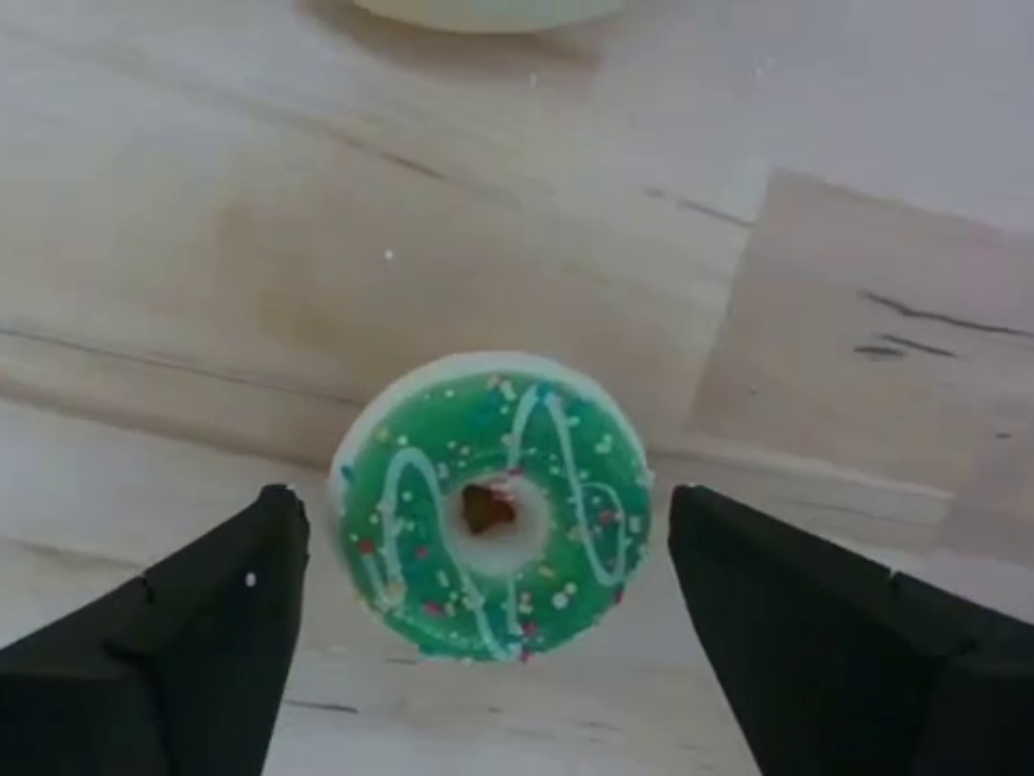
A gripper closing on the small green donut needs an opening of about 5 cm.
